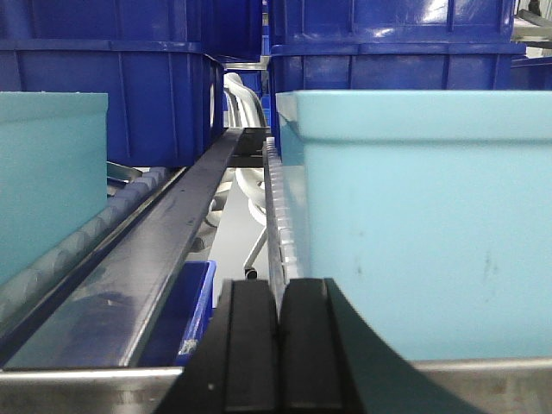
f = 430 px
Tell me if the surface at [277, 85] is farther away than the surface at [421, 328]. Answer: Yes.
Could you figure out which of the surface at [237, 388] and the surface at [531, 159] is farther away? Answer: The surface at [531, 159].
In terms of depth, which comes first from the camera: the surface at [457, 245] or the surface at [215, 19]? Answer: The surface at [457, 245].
